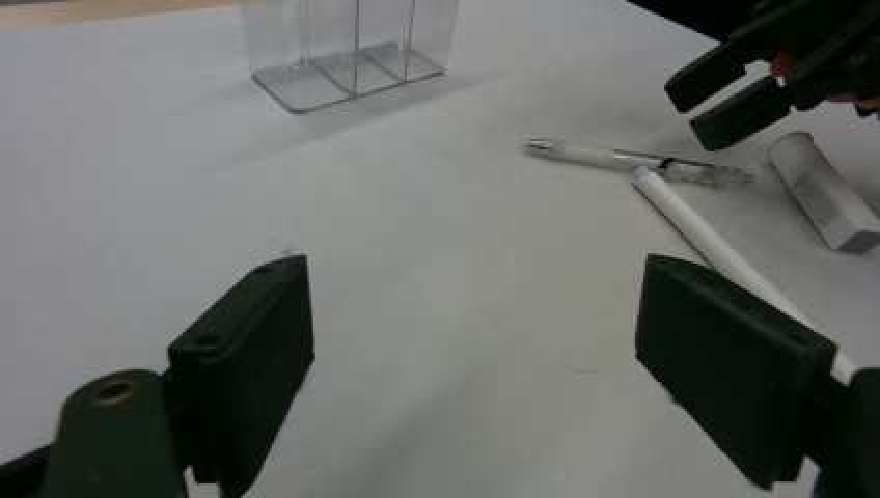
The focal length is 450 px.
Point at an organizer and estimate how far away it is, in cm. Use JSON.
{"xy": [335, 48], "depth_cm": 25.4}
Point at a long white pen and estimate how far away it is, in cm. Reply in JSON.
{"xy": [723, 256], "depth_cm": 22.2}
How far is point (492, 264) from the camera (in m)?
0.208
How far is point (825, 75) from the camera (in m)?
0.209
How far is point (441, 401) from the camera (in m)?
0.159
